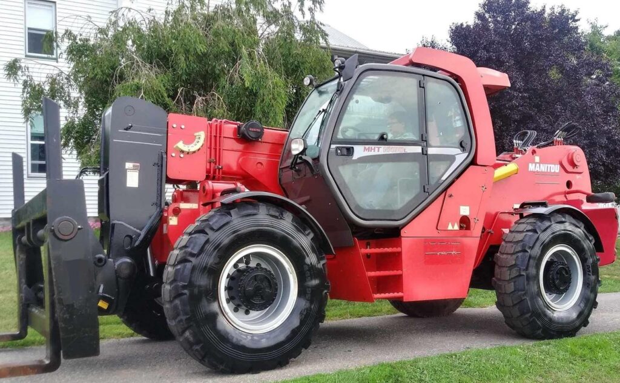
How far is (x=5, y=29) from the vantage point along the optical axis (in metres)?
16.4

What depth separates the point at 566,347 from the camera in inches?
199

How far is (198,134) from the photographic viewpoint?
525 centimetres

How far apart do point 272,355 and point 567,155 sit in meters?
4.51

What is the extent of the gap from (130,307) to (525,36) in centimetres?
1134

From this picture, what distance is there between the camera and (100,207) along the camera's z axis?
5035 millimetres

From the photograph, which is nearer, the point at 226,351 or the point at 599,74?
the point at 226,351

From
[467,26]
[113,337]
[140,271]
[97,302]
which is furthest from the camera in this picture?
[467,26]

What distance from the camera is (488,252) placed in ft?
21.3

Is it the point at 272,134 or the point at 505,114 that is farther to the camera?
the point at 505,114

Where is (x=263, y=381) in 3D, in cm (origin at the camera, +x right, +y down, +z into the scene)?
(-33, 134, 410)

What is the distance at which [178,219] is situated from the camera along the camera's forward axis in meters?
5.04

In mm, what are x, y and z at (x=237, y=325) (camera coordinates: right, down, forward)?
(-545, 1013, 4391)

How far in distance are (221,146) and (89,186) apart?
11.9 m

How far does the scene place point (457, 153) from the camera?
570 centimetres

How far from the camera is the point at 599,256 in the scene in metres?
6.68

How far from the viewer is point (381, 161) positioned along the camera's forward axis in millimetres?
5293

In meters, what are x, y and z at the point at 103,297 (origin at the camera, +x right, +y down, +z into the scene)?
(-1.61, 0.83, 4.54)

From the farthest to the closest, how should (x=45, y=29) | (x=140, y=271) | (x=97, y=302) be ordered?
(x=45, y=29) → (x=140, y=271) → (x=97, y=302)

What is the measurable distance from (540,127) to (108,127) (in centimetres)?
1015

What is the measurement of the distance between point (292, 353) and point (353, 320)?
2.67 meters

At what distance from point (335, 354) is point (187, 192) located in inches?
77.4

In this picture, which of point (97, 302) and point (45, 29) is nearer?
point (97, 302)
